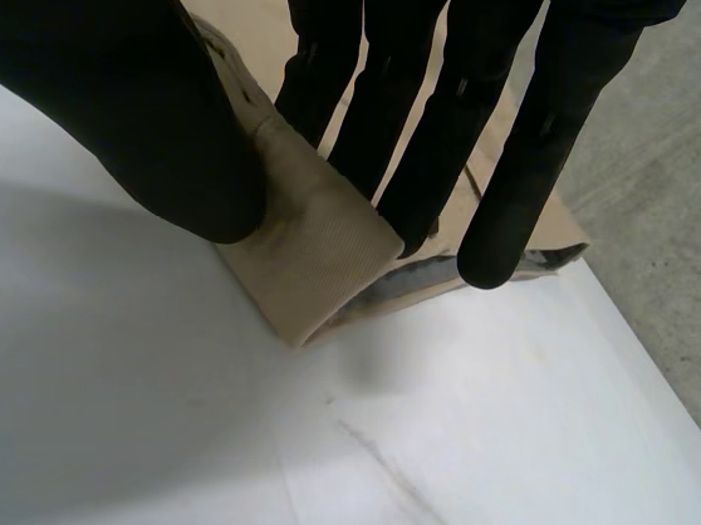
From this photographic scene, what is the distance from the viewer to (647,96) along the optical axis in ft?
1.896

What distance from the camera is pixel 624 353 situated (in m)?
0.471

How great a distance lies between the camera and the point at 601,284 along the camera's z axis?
1.919 ft

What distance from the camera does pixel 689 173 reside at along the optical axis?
1.776 feet

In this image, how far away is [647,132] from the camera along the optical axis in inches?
22.56

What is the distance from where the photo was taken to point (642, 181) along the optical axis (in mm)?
570

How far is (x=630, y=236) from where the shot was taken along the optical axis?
57.1 cm

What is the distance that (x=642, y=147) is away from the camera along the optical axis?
0.575 metres
